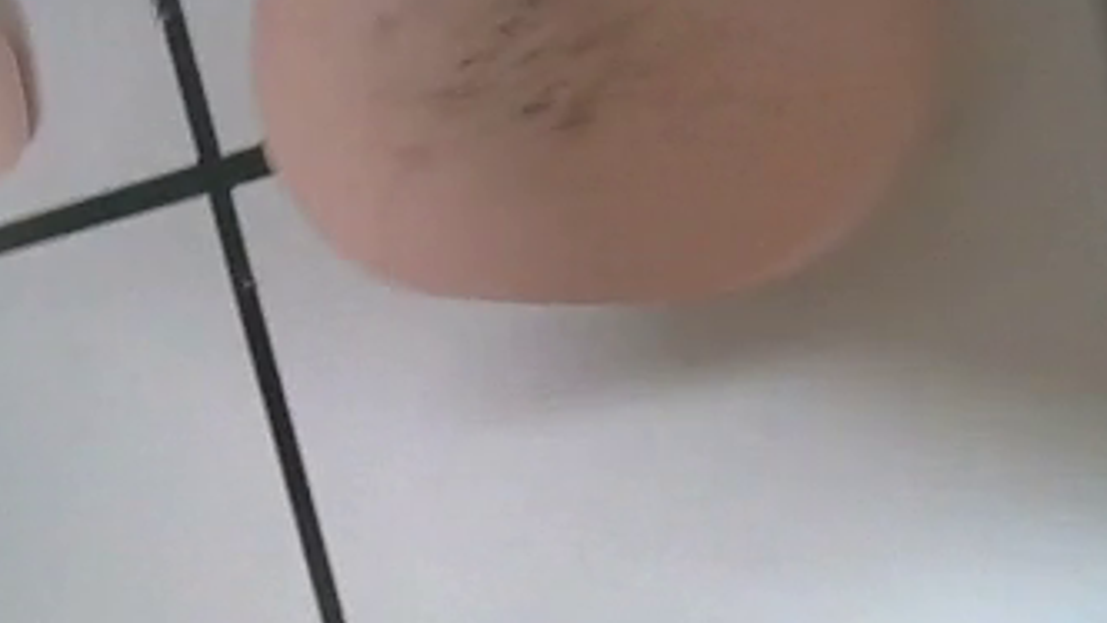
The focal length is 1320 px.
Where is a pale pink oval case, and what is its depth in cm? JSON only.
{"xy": [595, 48], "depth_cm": 10.1}
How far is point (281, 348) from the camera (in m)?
0.160
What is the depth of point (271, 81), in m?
0.120
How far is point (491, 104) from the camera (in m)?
0.106
